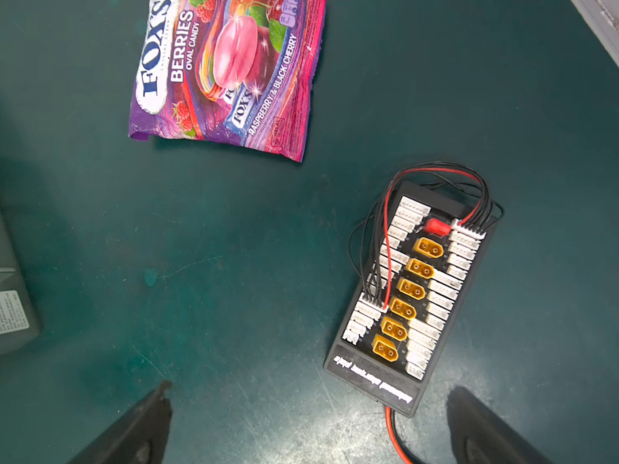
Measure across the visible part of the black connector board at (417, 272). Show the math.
Physical size ≈ 13.6 cm
Edges: (365, 393), (450, 199)
Size in the image = sqrt((450 - 365)^2 + (393 - 199)^2) = 212 px
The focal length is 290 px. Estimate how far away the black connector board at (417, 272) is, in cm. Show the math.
Depth = focal length * physical size / size in the image = 290 * 13.6 / 212 = 18.6 cm
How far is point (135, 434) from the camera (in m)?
0.076
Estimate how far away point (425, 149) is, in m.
0.216
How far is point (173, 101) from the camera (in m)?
0.226
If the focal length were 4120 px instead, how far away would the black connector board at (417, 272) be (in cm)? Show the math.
Depth = focal length * physical size / size in the image = 4120 * 13.6 / 212 = 264.3 cm
